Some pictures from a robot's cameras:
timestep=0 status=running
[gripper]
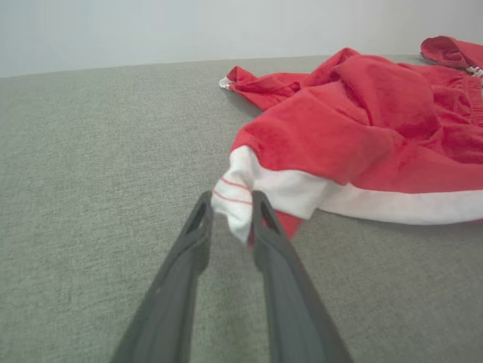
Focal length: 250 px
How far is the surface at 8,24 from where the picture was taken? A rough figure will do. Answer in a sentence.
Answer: The range from the camera to the surface at 8,24 is 0.40 metres.
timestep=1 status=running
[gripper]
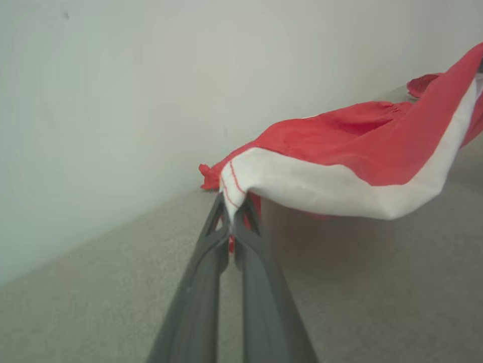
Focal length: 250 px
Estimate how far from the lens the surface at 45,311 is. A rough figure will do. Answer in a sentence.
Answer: The z-distance from the camera to the surface at 45,311 is 0.22 metres.
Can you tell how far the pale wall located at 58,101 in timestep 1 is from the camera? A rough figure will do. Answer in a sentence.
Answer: The range from the camera to the pale wall located at 58,101 in timestep 1 is 0.35 metres.
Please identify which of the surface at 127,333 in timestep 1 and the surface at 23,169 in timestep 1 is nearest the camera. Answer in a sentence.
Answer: In the comparison between the surface at 127,333 in timestep 1 and the surface at 23,169 in timestep 1, the closer to the camera is the surface at 127,333 in timestep 1.
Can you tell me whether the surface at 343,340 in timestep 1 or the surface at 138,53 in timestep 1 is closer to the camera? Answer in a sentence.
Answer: Comparing how far the surface at 343,340 in timestep 1 and the surface at 138,53 in timestep 1 are from the camera, the nearer is the surface at 343,340 in timestep 1.
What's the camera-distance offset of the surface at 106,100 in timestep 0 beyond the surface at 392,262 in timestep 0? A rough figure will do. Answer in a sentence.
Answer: The surface at 106,100 in timestep 0 is farther from the camera than the surface at 392,262 in timestep 0 by 0.09 metres.
